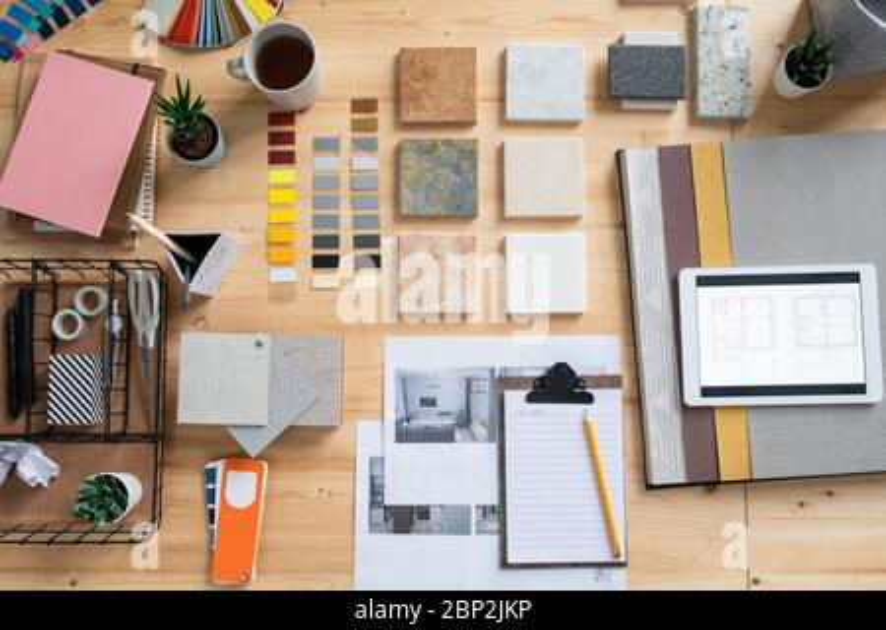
Side to side, the width of the clipboard is about 153 mm.
The estimated length of the clipboard is 252 mm.
The breadth of the lined notepad is about 144 mm.
The distance from the camera to the digital tablet is 1111 mm.
The straight-line distance between the scissors @ (144,325) and the lined notepad @ (560,481) is 537 mm.
The maximum extent of the digital tablet is roughly 239 mm.
